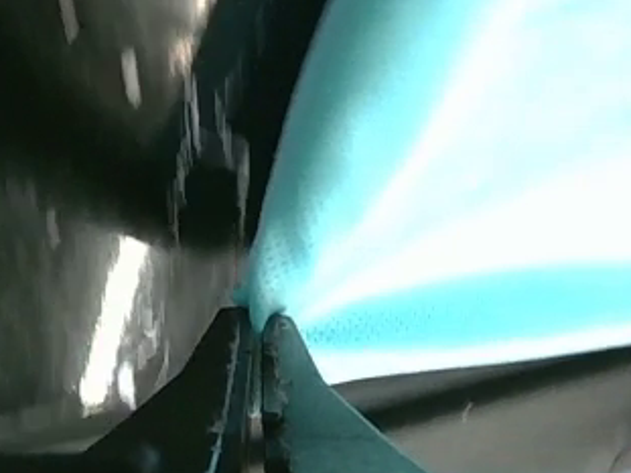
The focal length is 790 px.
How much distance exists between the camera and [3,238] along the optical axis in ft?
0.41

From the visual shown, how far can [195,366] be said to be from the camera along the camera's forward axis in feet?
0.37

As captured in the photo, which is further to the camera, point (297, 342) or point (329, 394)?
point (297, 342)

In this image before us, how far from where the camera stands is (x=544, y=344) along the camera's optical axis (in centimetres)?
21.3

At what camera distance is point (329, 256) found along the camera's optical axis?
0.492 ft

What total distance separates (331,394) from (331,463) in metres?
0.02

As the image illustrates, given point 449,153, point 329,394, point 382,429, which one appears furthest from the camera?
point 382,429

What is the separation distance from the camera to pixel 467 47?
0.451ft

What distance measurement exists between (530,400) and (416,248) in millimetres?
171

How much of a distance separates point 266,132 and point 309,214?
0.02 metres

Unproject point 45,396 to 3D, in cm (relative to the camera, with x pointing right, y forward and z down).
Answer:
(-5.5, 15.8, 3.3)

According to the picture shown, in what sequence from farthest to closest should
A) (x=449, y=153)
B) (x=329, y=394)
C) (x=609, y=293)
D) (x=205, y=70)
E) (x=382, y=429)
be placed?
(x=382, y=429)
(x=609, y=293)
(x=449, y=153)
(x=205, y=70)
(x=329, y=394)

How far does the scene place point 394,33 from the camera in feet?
0.42

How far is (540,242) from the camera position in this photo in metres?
0.19

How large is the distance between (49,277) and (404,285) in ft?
0.24

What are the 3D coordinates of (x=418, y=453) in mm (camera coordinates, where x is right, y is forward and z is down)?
(36, 284, 77)

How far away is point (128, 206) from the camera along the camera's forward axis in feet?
0.45

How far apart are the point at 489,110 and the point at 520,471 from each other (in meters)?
0.25

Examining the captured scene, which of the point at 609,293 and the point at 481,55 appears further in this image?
the point at 609,293

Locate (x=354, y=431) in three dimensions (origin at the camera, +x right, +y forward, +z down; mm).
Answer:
(4, 91, 22)

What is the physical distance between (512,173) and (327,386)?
3.15 inches

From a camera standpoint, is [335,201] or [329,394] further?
[335,201]

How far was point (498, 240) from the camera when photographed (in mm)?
179
